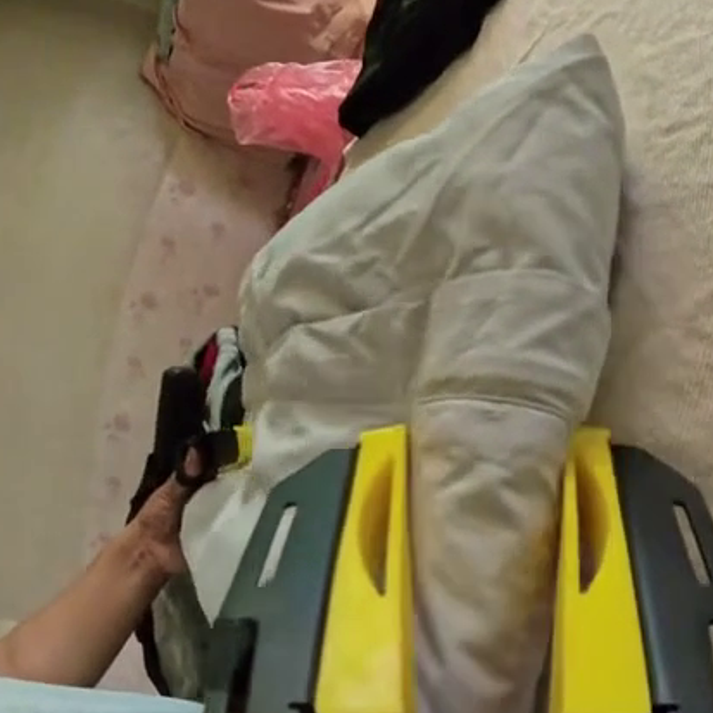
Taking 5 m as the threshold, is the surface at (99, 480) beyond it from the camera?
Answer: no
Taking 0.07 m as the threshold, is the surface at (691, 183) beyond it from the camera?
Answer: yes
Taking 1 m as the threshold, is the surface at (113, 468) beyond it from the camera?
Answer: yes
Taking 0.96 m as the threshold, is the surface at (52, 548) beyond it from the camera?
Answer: yes
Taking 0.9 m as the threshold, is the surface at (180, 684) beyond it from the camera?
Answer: no
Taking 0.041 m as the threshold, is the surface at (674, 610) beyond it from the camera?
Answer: yes
